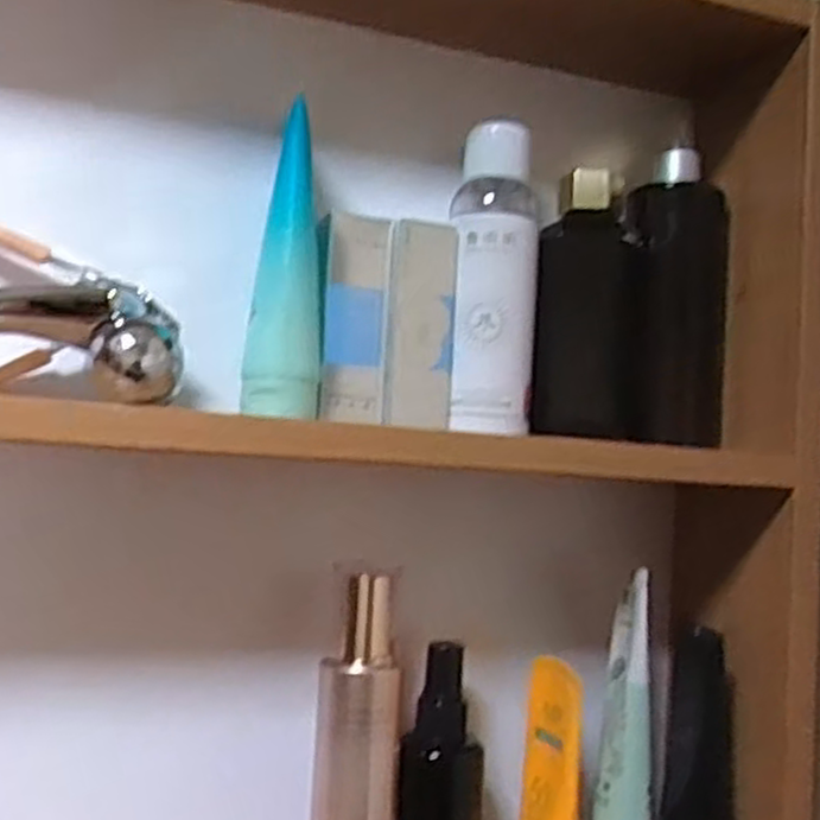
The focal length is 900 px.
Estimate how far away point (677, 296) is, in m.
0.496
